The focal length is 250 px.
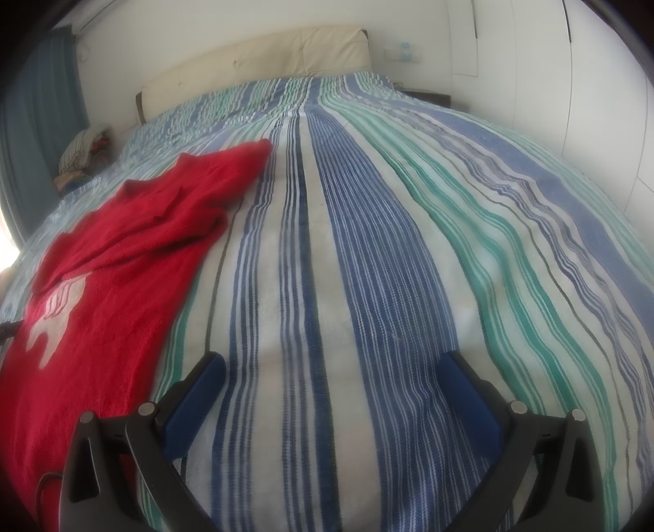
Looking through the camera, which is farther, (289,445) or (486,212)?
(486,212)

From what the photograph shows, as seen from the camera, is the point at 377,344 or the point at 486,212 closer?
the point at 377,344

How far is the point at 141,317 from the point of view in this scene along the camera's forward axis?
4.61 inches

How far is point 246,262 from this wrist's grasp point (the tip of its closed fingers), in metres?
0.070

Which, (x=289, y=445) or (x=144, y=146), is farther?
(x=144, y=146)

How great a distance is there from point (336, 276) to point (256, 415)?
0.077 metres

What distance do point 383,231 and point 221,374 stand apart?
0.119 metres

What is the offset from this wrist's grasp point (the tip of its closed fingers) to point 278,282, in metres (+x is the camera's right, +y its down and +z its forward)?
(-0.027, -0.036, 0.000)

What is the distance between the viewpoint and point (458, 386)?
0.072 meters

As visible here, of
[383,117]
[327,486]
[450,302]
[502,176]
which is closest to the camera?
[327,486]

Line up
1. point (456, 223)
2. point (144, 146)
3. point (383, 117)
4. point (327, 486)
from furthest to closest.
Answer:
point (144, 146) → point (383, 117) → point (456, 223) → point (327, 486)

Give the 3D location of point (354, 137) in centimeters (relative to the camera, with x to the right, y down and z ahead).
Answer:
(3.4, -18.9, 29.3)

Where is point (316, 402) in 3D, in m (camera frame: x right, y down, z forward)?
(-0.005, 0.044, 0.083)

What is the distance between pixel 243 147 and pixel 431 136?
234 millimetres

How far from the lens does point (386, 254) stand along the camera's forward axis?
13.5 centimetres

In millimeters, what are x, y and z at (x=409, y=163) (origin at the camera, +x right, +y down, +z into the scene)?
(80, -117, 223)

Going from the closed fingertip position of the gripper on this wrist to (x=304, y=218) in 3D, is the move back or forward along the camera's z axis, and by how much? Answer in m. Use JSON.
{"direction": "forward", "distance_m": 0.042}

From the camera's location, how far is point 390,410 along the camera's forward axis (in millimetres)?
78

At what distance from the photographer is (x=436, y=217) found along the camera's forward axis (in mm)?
157

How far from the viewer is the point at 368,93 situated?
796 millimetres

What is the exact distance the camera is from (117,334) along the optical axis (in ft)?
0.359

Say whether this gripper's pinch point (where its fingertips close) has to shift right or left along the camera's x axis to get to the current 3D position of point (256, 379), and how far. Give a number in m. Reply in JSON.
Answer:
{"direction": "left", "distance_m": 0.030}

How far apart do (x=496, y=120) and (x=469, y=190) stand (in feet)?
4.842

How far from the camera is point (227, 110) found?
1.048m

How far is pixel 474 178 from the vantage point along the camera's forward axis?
19.1 centimetres

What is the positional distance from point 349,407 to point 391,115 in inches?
17.65

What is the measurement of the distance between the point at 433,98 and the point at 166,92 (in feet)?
5.923
